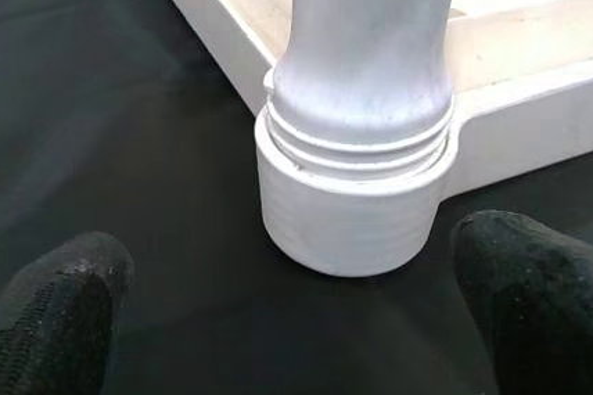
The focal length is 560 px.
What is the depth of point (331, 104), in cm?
15.0
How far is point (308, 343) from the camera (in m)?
0.164
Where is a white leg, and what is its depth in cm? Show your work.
Pixel: (355, 130)
Endpoints: (284, 55), (444, 67)
Span in the image = √((444 − 284)² + (67 − 55)²) = 160 px
True span ≈ 4.4 cm
Depth = focal length × true span ÷ span in the image = 560 × 4.4 ÷ 160 = 15.4 cm
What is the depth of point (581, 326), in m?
0.065
